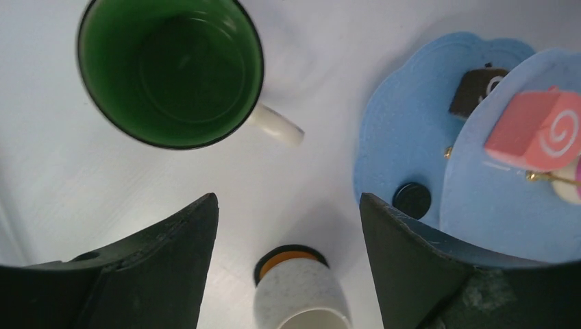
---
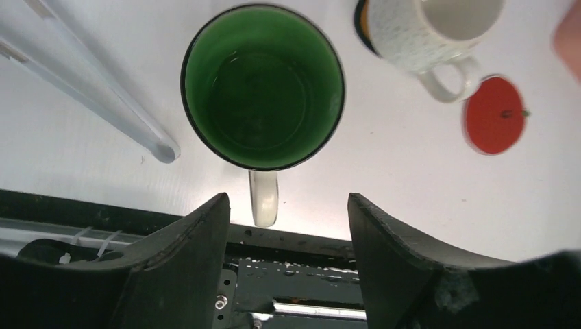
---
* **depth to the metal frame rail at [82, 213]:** 0.284m
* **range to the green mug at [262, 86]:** 0.278m
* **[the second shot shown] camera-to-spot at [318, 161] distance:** 0.308m
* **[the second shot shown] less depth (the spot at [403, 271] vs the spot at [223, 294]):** the spot at [403, 271]
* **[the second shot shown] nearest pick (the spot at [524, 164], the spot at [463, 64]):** the spot at [463, 64]
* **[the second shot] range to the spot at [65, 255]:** 0.274m
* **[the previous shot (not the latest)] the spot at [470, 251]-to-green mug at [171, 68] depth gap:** 0.182m
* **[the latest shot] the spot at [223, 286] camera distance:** 0.304m
